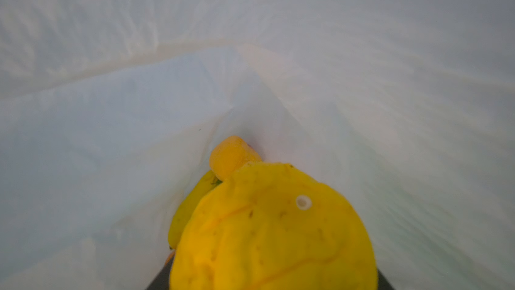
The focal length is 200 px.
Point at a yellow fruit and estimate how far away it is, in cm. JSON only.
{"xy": [275, 248], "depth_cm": 6.3}
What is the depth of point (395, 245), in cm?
19.3
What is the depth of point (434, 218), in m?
0.186
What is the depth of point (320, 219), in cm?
7.0
